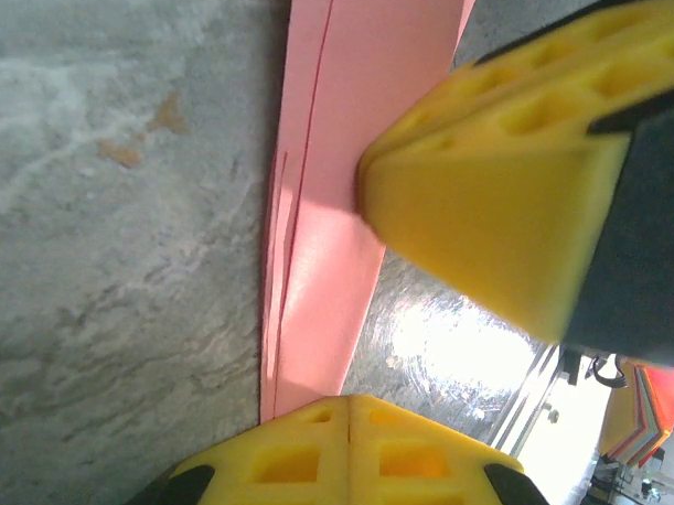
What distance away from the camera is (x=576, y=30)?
82mm

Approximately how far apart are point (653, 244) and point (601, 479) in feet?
12.09

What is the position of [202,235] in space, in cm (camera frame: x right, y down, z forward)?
(-1.9, -0.2, 6.0)

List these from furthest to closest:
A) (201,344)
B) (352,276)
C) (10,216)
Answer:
(352,276), (201,344), (10,216)

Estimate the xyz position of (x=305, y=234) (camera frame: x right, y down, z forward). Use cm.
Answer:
(-0.5, -0.3, 7.3)

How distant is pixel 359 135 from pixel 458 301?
7.4cm

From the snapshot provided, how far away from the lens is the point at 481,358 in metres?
0.16

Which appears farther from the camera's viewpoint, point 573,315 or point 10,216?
point 573,315

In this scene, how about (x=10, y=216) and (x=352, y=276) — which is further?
(x=352, y=276)

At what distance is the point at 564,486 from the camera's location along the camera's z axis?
1.455 ft

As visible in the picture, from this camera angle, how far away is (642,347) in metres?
0.07

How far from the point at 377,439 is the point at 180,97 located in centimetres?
5.8

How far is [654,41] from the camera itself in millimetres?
65

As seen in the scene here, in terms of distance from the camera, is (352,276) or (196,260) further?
(352,276)

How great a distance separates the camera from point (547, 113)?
67 millimetres

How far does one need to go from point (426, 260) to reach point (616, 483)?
3695 mm

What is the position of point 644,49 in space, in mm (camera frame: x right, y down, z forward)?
(47, -31, 65)

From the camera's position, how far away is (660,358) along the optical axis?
2.81 inches

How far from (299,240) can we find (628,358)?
0.06 m

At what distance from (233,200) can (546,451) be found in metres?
0.34

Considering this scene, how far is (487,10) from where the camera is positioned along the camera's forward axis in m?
0.11

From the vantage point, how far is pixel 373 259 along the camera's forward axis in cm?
8.9

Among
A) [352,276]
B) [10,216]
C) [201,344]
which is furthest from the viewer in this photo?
[352,276]
